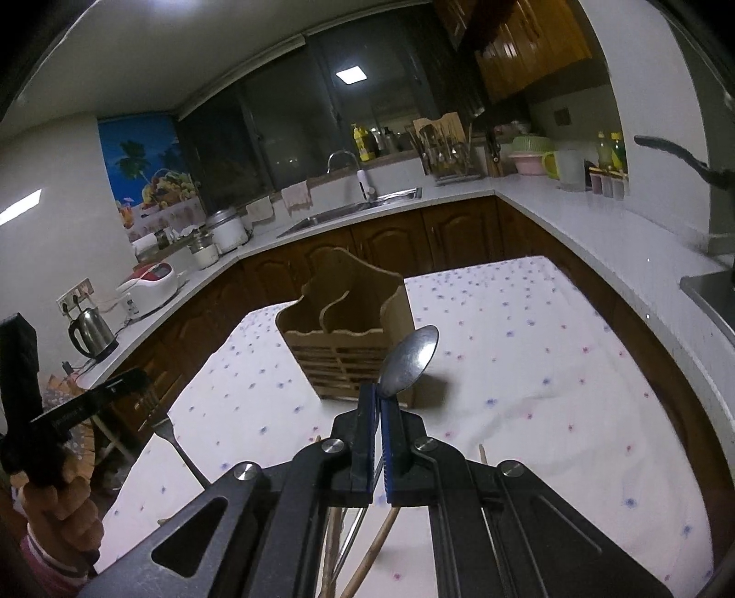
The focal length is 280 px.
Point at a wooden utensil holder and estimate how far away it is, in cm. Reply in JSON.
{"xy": [344, 331], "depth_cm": 29.3}
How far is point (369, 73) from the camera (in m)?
1.41
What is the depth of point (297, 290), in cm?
154.5
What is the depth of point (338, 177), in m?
1.68
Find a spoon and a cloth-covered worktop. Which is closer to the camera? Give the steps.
Spoon: pixel (409, 357), depth ~ 11.9 cm
Cloth-covered worktop: pixel (528, 368), depth ~ 30.8 cm
Compare the depths: 11.9 < 30.8
Closer to the camera: spoon
